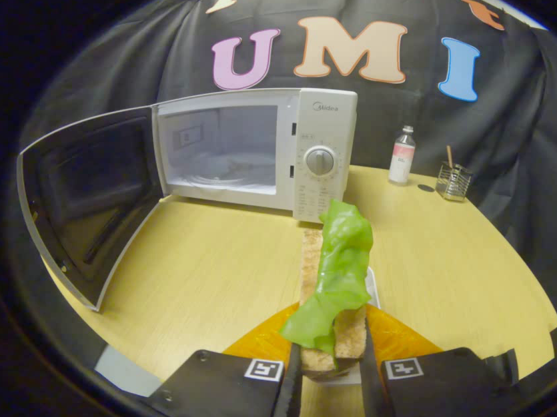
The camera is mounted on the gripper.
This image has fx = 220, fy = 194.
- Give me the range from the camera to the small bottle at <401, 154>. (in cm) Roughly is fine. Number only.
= 50
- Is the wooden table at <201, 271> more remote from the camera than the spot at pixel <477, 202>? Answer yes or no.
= no
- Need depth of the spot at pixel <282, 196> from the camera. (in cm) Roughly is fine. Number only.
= 39
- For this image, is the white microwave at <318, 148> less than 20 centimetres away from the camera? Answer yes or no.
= no
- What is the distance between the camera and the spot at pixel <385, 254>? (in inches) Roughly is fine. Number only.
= 12
